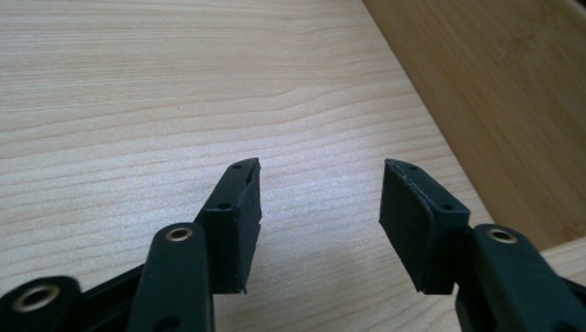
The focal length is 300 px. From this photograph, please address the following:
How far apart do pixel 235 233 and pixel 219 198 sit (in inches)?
0.40

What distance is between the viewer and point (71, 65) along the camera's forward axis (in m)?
0.153

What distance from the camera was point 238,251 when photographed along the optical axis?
0.238 ft

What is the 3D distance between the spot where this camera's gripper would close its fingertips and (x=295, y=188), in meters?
0.020

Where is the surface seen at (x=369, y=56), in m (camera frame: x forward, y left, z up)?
(0.185, -0.047, 0.068)

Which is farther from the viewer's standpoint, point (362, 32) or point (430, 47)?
point (362, 32)

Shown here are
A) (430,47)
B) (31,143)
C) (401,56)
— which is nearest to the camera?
(31,143)

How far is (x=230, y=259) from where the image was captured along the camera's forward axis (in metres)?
0.073

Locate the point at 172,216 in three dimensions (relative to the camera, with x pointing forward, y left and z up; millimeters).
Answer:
(119, 48, -20)

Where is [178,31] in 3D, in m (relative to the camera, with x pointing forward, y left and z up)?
(0.176, 0.067, 0.080)

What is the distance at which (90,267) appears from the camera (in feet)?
0.349

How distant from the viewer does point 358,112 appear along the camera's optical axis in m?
0.159

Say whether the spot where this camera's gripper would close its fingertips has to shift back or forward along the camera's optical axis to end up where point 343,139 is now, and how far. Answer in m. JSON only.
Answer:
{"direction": "forward", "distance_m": 0.036}

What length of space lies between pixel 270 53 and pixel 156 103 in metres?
0.070

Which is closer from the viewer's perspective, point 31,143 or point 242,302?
point 242,302

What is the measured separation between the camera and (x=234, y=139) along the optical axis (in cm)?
14.1

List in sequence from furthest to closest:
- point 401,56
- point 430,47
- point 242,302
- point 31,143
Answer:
point 401,56 > point 430,47 > point 31,143 > point 242,302

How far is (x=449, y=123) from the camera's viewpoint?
153 millimetres

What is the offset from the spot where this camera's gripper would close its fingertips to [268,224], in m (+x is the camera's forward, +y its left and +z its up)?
(0.009, 0.019, -0.016)

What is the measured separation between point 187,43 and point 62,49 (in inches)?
2.51

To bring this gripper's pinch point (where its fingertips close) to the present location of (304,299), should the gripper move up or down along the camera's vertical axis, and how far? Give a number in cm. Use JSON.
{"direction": "down", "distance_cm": 4.1}

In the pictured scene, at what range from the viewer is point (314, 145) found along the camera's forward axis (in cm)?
14.5

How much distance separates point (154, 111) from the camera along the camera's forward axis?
0.144 metres

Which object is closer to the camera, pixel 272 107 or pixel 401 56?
pixel 272 107

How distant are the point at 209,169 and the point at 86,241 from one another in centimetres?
5.3

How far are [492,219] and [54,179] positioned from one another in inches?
7.45

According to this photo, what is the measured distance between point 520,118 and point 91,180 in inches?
6.86
